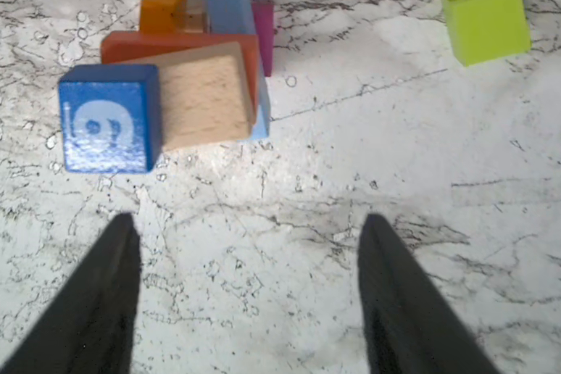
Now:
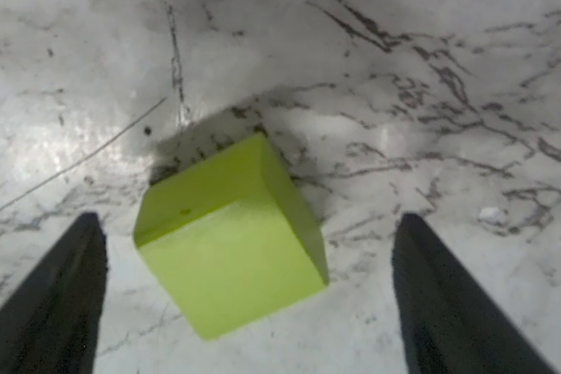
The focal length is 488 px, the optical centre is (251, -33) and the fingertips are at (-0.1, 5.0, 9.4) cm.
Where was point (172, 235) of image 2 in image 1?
[469, 0]
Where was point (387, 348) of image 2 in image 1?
[531, 121]
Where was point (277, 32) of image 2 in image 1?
out of view
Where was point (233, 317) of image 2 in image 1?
[481, 54]
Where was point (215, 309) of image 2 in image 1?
[474, 47]
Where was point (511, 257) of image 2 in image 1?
out of view
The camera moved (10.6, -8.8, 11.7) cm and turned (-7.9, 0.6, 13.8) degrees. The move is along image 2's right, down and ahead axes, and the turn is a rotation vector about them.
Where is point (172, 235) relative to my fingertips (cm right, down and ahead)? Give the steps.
In image 1: (469, 0)
Lens distortion: small
Corrected for the turn = (469, 0) rotated by (7.9, -0.6, -13.8) degrees = (458, -119)
Shift in y = -119 - 235 = -354 px
Pixels from centre = -119 - (-33) = -86 px
Depth = (focal length × move down - pixels from centre × move ahead) / shift = (488 × (-8.8) - (-86) × 11.7) / (-354) = (-4294.4 - (-1006.2)) / (-354) = -3288.2 / (-354) = 9.3 cm
Right of the camera ≈ -1.5 cm
Down from the camera ≈ 4.8 cm
Offset = (right, down, depth) - fingertips = (-1.5, 4.8, 9.3) - (-0.1, 5.0, 9.4) = (-1.4, -0.2, -0.1) cm
Between the fingers? yes
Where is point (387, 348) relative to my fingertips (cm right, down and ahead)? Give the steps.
In image 1: (531, 121)
Lens distortion: small
Corrected for the turn = (531, 121) rotated by (7.9, -0.6, -13.8) degrees = (538, -18)
Shift in y = -18 - 348 = -366 px
Pixels from centre = -18 - (-33) = 15 px
Depth = (focal length × move down - pixels from centre × move ahead) / shift = (488 × (-8.8) - 15 × 11.7) / (-366) = (-4294.4 - 175.5) / (-366) = -4469.9 / (-366) = 12.2 cm
Right of the camera ≈ 3.4 cm
Down from the camera ≈ 9.0 cm
Offset = (right, down, depth) - fingertips = (3.4, 9.0, 12.2) - (-0.1, 5.0, 9.4) = (3.5, 4.0, 2.8) cm
Between the fingers? no
